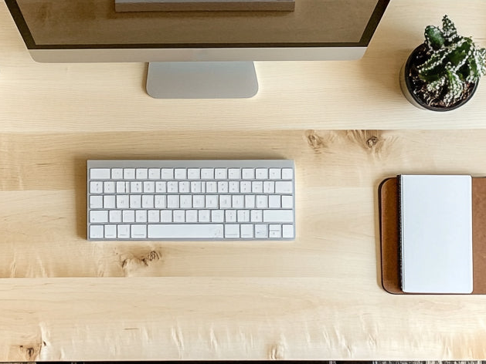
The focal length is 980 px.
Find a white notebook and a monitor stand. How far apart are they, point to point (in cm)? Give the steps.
White notebook: pixel (435, 233), depth ≈ 132.6 cm
Monitor stand: pixel (202, 79), depth ≈ 135.4 cm
Gap in the image plane ≈ 38.1 cm
Depth gap = 135.4 - 132.6 = 2.8 cm
Straight-line distance = sqrt(gap in the image plane^2 + depth gap^2) = sqrt(38.1^2 + 2.8^2) = 38.2 cm
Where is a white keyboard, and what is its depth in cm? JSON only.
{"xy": [192, 200], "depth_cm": 132.9}
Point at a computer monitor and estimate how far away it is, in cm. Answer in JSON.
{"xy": [197, 22], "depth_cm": 121.8}
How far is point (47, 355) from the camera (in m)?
1.314
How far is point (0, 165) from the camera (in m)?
1.356
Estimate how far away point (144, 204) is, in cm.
132.9
